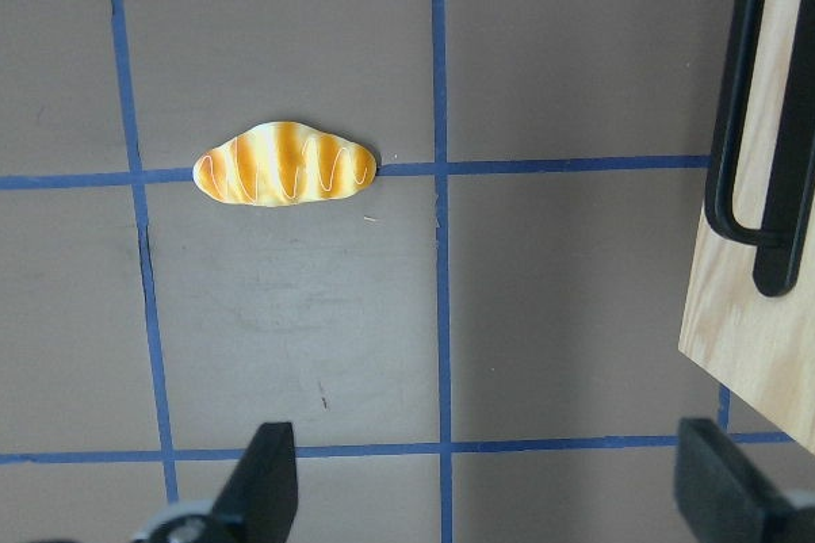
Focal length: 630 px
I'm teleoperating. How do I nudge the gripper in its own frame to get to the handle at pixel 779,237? You'd move 14.1 cm to the right, 3.0 cm up and 14.3 cm forward.
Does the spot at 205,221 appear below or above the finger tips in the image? In the image, the spot at 205,221 is above the finger tips.
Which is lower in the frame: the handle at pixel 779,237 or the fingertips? In the frame, the fingertips appear lower than the handle at pixel 779,237.
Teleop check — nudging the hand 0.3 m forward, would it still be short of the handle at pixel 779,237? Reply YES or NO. NO
